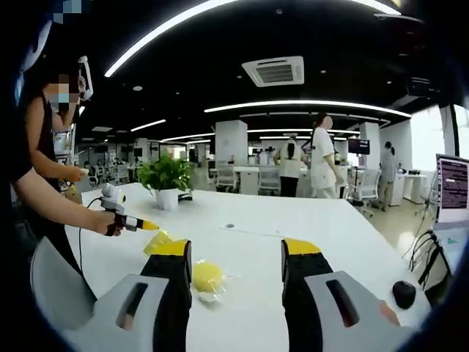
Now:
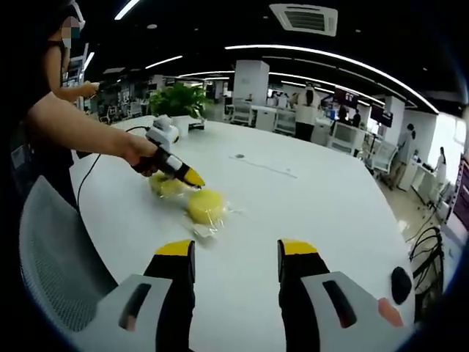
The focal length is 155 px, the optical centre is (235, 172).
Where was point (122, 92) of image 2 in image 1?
[109, 152]
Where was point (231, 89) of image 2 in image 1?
[213, 151]
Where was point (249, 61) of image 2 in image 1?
[227, 122]
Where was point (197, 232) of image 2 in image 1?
[203, 298]
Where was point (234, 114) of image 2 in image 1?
[218, 178]
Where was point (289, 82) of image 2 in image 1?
[267, 137]
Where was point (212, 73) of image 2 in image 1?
[194, 137]
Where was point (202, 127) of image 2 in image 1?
[190, 198]
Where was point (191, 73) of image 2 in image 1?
[174, 137]
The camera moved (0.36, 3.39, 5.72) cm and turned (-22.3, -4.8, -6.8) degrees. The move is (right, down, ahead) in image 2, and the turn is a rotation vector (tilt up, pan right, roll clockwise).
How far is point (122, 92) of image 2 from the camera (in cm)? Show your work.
Same point in image 1: (109, 152)
Lens distortion: too large to triangulate
Depth by eye ≈ 424.6 cm
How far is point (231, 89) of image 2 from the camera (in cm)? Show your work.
Same point in image 1: (213, 151)
Lens distortion: too large to triangulate
Depth by eye ≈ 511.7 cm
